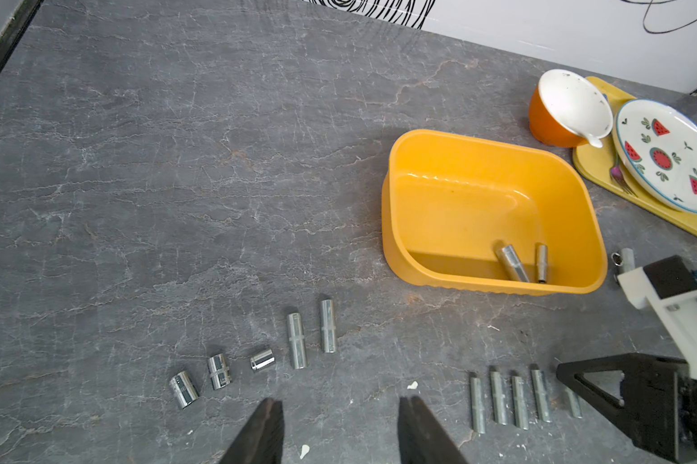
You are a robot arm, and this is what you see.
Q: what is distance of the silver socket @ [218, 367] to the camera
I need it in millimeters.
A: 262 millimeters
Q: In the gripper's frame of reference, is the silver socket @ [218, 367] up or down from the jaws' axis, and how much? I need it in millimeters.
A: down 124 millimeters
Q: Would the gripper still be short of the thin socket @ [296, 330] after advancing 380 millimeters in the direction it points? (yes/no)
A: no
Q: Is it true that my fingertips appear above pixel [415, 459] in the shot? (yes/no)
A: yes
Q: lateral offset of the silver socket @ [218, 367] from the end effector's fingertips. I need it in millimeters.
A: left 105 millimeters
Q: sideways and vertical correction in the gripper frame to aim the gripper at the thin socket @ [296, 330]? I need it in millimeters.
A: left 42 millimeters; down 117 millimeters
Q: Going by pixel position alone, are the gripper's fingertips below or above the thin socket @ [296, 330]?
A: below
